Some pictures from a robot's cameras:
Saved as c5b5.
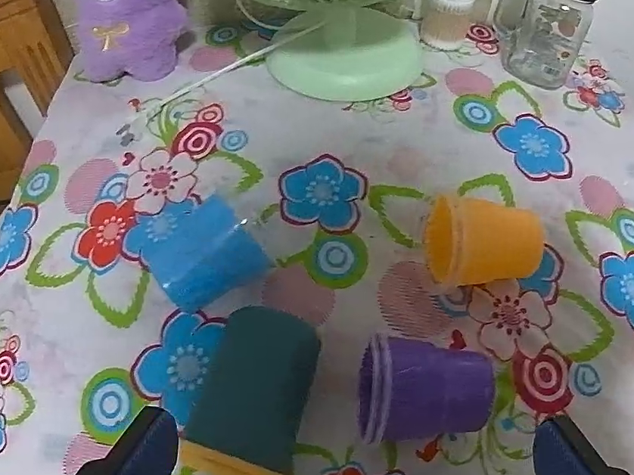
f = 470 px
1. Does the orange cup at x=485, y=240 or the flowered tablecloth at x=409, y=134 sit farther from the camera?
the flowered tablecloth
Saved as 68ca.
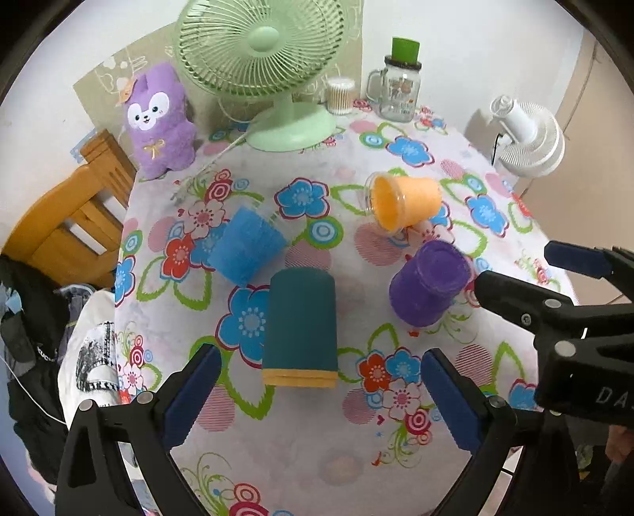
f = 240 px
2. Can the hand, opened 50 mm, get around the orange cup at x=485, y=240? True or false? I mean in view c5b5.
false
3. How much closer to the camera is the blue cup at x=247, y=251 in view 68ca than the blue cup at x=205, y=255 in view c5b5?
60 mm
